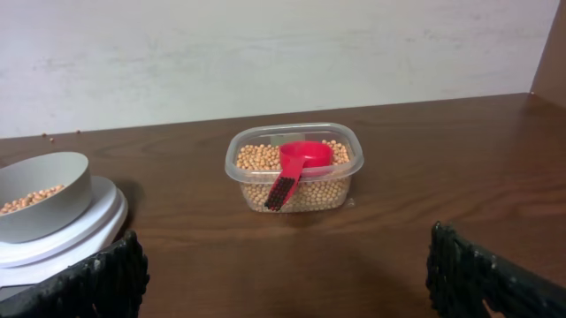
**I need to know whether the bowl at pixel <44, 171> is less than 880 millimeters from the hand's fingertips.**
yes

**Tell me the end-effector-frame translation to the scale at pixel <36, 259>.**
left 239 millimeters, down 135 millimeters, forward 138 millimeters

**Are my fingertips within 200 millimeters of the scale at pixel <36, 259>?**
no

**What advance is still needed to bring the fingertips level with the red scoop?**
253 millimeters

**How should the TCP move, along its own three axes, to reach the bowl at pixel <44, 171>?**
left 291 millimeters, down 90 millimeters, forward 236 millimeters

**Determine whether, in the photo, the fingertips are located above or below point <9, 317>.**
above

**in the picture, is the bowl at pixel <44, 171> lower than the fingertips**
no

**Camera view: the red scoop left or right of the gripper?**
right

